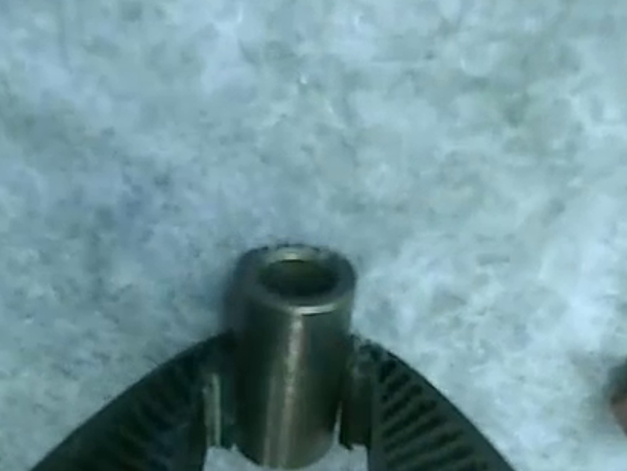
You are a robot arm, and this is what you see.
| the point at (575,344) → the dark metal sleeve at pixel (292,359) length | 5 centimeters |
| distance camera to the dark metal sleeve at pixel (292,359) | 10 centimeters |
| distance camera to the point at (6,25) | 9 centimeters |
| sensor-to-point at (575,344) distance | 11 centimeters |
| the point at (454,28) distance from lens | 9 centimeters |
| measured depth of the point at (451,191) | 10 centimeters |
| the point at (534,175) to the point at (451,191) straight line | 1 centimeter |
